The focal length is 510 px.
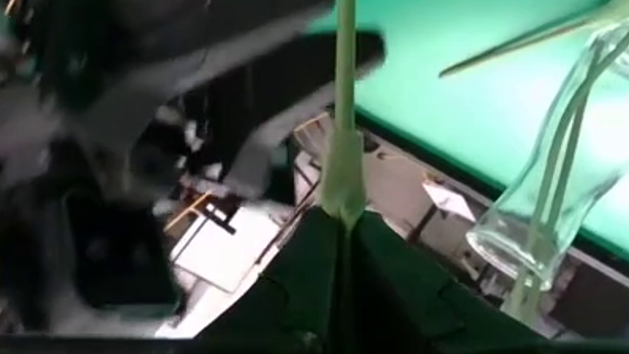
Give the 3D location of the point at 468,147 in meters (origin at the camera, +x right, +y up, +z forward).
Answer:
(0.163, 0.032, 0.548)

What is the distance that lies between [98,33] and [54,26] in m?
0.01

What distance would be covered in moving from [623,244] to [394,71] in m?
0.28

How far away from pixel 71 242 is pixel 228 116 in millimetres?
67

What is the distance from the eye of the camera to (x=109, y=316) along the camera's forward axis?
0.525 ft

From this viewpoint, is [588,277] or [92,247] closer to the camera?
[92,247]

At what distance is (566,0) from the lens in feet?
0.92

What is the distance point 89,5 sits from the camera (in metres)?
0.14

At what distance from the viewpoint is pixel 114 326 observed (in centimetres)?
16.3

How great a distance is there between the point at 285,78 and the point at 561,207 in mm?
160

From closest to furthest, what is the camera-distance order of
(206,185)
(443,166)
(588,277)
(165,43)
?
(165,43) < (206,185) < (443,166) < (588,277)

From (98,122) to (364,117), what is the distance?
565 millimetres

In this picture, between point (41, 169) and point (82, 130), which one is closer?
point (82, 130)

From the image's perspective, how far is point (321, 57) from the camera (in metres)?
0.16

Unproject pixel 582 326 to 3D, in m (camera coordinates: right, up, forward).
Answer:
(1.344, -0.747, 2.654)

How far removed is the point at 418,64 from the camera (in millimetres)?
461

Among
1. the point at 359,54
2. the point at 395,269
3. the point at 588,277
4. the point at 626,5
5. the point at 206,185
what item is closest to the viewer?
the point at 395,269

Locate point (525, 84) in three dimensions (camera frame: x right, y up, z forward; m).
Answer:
(0.156, 0.069, 0.378)

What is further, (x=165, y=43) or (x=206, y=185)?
(x=206, y=185)

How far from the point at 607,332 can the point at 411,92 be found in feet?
8.59

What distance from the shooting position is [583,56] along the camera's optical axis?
0.29 m

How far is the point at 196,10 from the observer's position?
5.15 inches

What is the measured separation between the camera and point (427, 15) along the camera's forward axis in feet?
1.25
